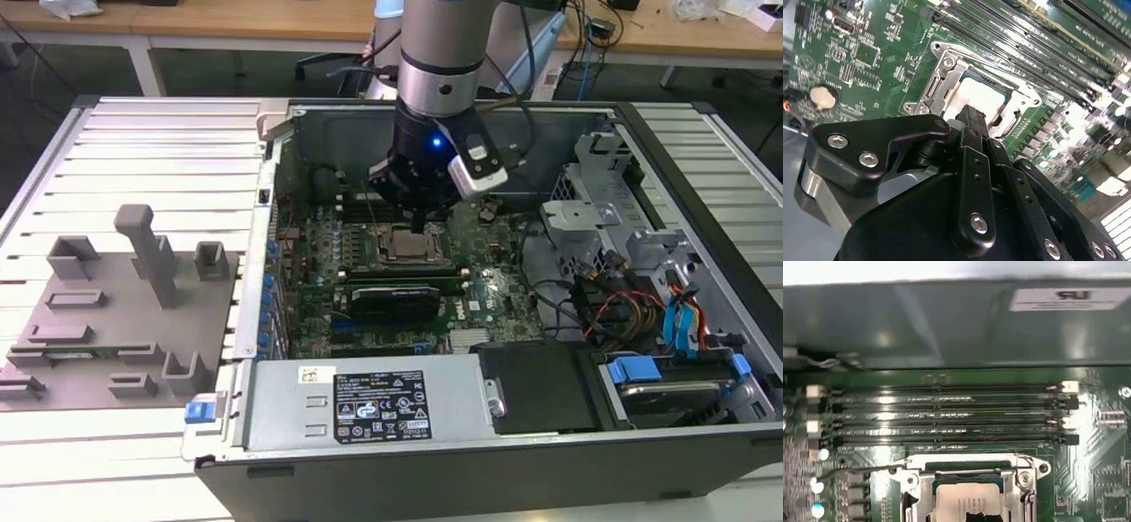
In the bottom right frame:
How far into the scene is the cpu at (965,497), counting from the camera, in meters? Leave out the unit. 0.180
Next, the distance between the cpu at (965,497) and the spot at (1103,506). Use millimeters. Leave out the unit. 89
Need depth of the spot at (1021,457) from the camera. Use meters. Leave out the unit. 0.183
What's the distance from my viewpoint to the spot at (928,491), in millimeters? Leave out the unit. 182
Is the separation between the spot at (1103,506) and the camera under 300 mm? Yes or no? yes
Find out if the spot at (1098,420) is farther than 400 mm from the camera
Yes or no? no
